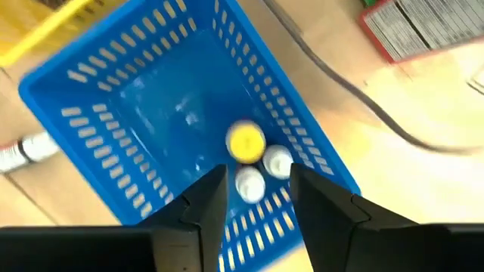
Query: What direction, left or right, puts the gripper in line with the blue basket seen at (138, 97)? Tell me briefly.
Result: Looks like left.
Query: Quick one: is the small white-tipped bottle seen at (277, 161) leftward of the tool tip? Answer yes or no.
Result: No
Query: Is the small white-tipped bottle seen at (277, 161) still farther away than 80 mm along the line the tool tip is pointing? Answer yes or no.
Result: No
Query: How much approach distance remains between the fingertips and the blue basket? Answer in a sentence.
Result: The blue basket is 76 mm ahead.
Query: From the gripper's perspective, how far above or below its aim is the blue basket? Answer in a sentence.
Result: Moving 20 mm up aligns it.
